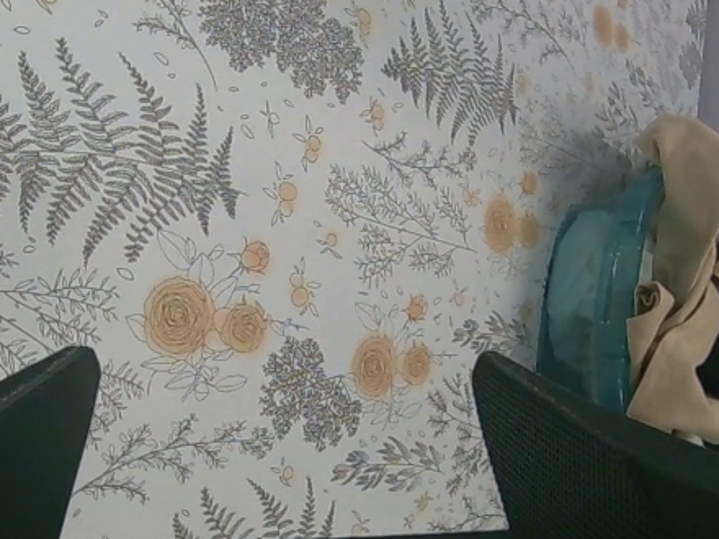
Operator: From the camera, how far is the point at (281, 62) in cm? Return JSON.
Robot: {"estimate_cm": 36.5}
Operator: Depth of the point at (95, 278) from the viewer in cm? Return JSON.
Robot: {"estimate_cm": 28.5}
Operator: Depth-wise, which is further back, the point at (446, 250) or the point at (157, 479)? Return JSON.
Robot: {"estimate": "point at (446, 250)"}
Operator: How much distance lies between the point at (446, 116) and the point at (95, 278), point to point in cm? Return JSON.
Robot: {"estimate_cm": 28.6}
